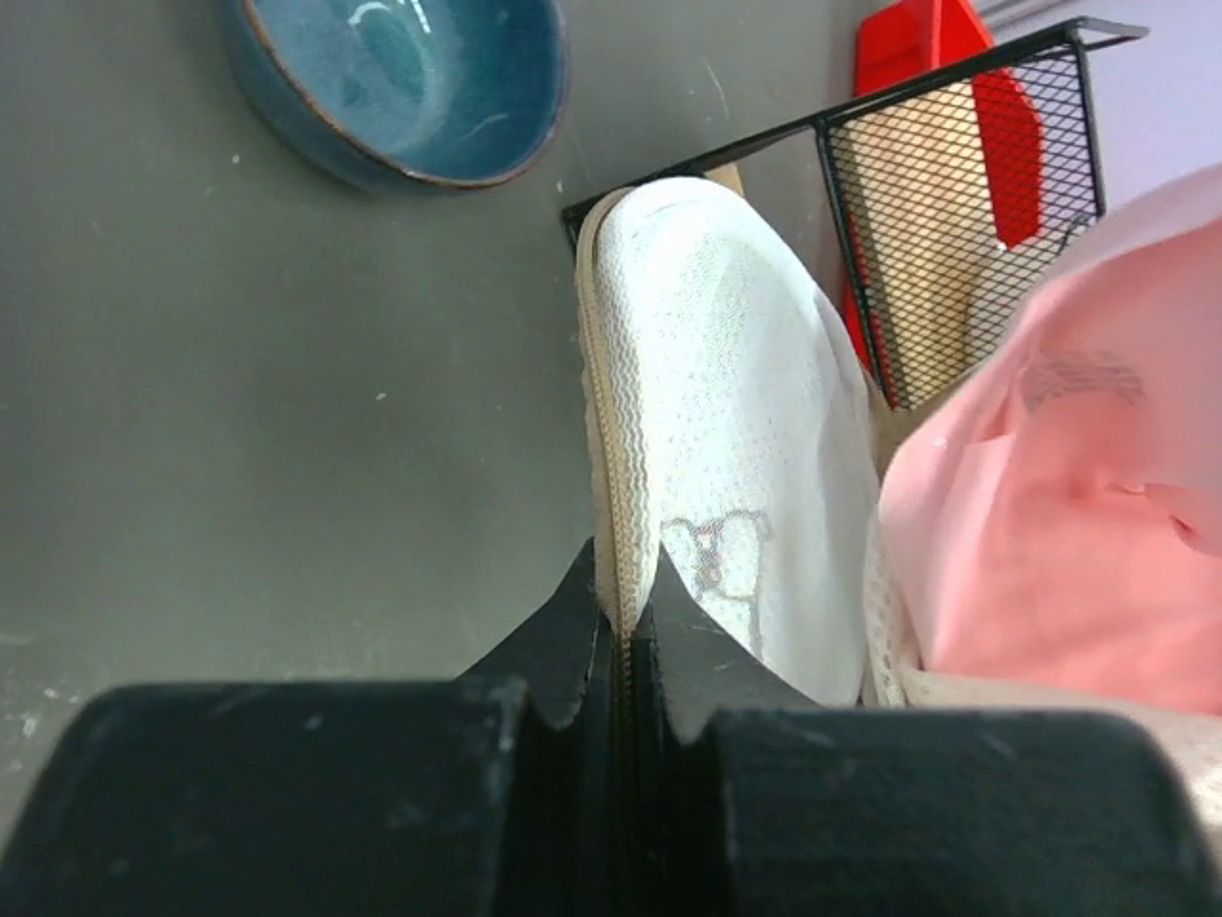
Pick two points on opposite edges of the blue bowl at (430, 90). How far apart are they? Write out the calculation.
True size ≈ 12.6 cm
Edge pixels: (247, 93), (566, 93)
Size in pixels = 566 - 247 = 319 px
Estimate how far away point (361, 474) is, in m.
0.32
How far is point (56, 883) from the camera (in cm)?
2.9
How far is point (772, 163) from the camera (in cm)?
55.7
